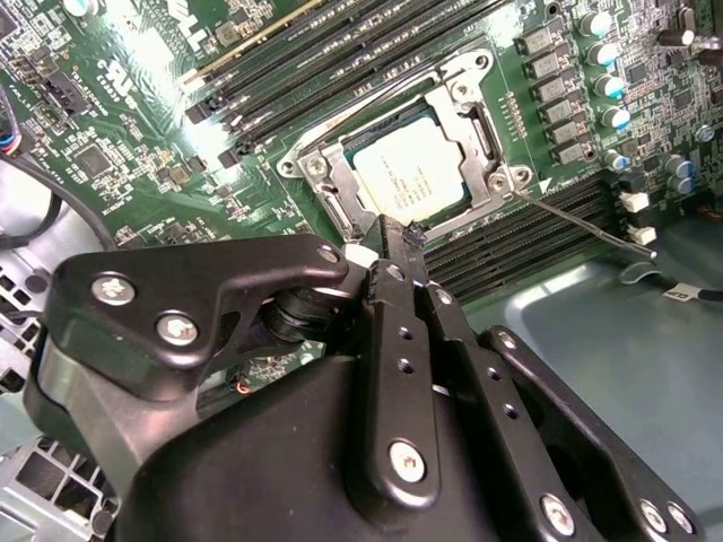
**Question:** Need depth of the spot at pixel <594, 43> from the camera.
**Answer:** 18.2 centimeters

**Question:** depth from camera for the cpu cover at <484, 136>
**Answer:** 19.7 centimeters

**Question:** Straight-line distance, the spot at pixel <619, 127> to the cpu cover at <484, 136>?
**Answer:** 5.9 centimeters

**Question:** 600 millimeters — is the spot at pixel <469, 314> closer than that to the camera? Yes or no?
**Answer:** Yes

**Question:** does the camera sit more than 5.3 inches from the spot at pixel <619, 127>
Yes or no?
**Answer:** Yes

